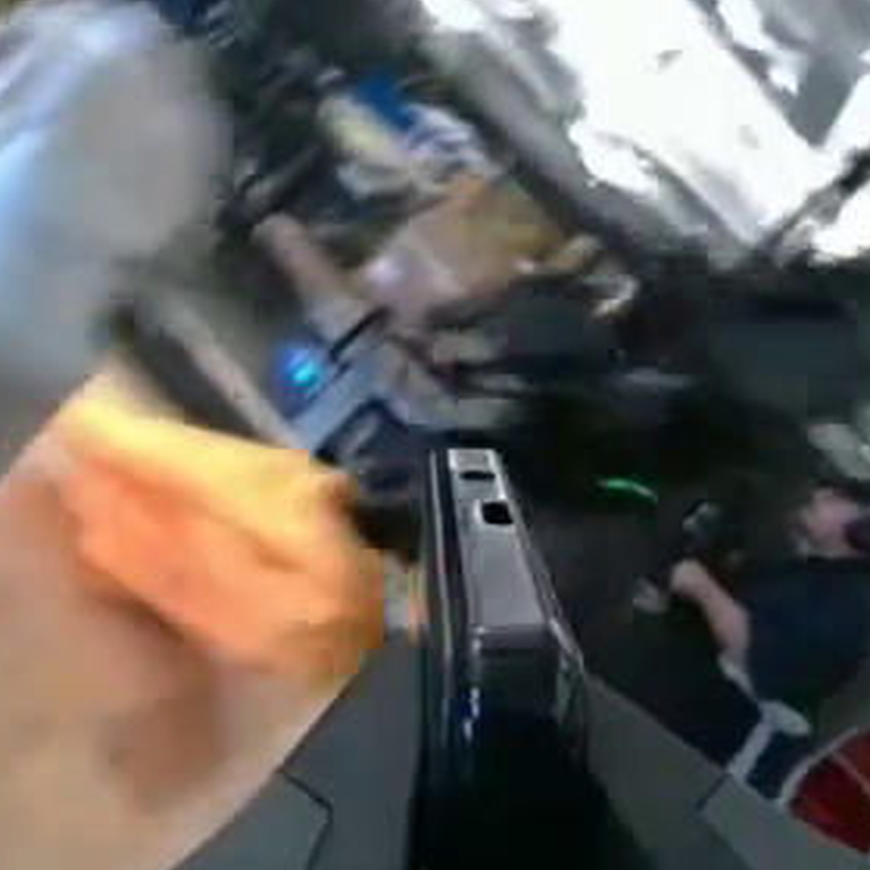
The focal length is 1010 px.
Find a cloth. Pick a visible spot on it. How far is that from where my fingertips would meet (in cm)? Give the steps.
Where the fingertips would meet: at (459, 695), depth ≈ 11.0 cm
Cloth: at (216, 537), depth ≈ 47.5 cm
Forward = object depth - fingertip depth = 47.5 - 11.0 = 36.5 cm
Right of the fingertips ≈ -8.0 cm
Down from the fingertips ≈ -1.0 cm
Straight-line distance = sqrt(forward^2 + right^2 + down^2) = sqrt(36.5^2 + (-8.0)^2 + (-1.0)^2) = 37.4 cm
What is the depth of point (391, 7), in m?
4.76
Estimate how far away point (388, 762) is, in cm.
7.7
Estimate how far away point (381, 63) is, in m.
4.81
